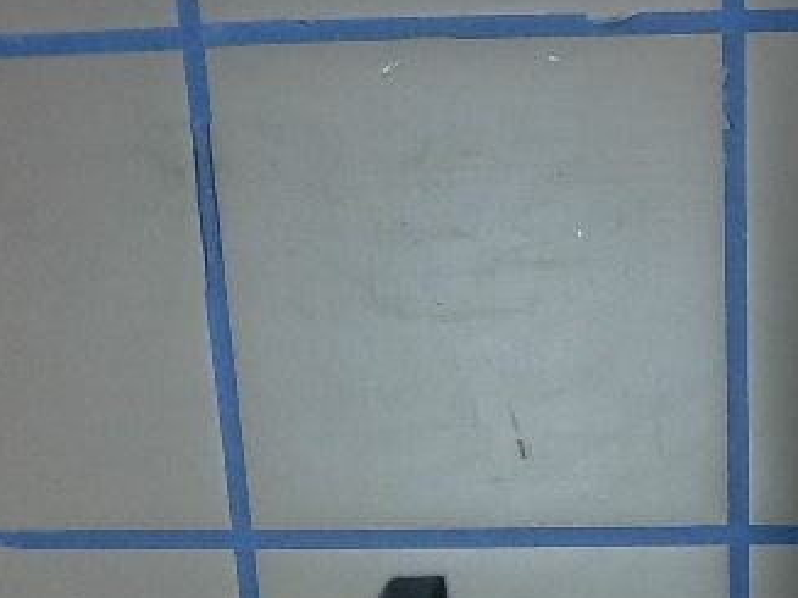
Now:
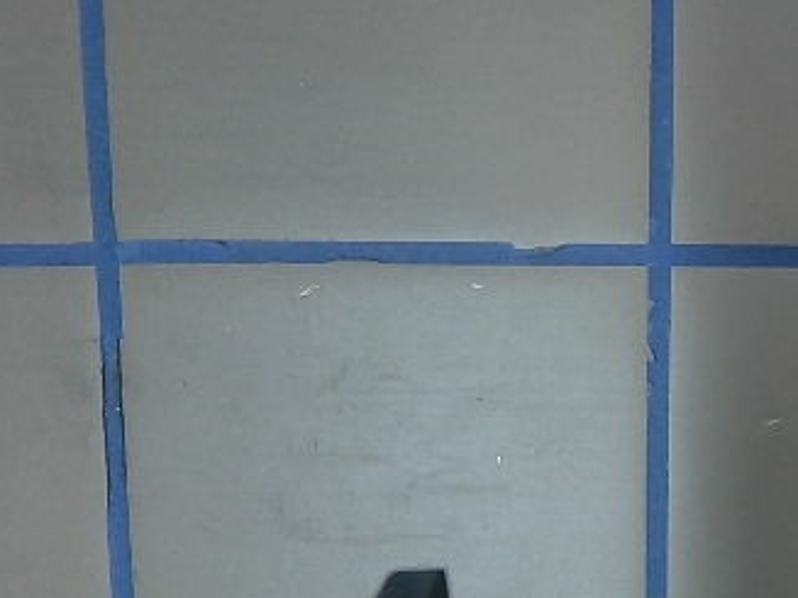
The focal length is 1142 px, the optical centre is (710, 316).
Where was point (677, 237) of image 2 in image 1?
[750, 3]
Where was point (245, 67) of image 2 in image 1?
out of view
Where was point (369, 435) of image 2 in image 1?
[453, 212]
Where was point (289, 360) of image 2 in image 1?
[373, 138]
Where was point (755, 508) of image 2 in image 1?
out of view
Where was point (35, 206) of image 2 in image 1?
out of view
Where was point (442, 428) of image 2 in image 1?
[524, 203]
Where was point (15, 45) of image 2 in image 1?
out of view
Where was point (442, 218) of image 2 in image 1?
out of view
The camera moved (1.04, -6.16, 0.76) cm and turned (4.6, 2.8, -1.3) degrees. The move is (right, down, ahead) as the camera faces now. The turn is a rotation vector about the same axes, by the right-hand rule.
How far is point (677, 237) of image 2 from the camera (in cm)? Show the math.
In image 1: (750, 3)
Lens distortion: small
With the camera's turn undone = (750, 3) rotated by (-4.6, -2.8, 1.3) degrees = (700, 100)
Shift in y = 100 - 237 = -137 px
Pixels from centre = 100 - 316 = -216 px
Depth = (focal length · move down - pixels from centre · move ahead) / shift = (1142 · (-6.16) - (-216) · 0.76) / (-137) = (-7034.72 - (-164.16)) / (-137) = -6870.56 / (-137) = 50.2 cm
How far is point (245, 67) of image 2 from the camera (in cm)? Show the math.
In image 1: out of view, so can't triangulate
Depth by eye ≈ 48.8 cm
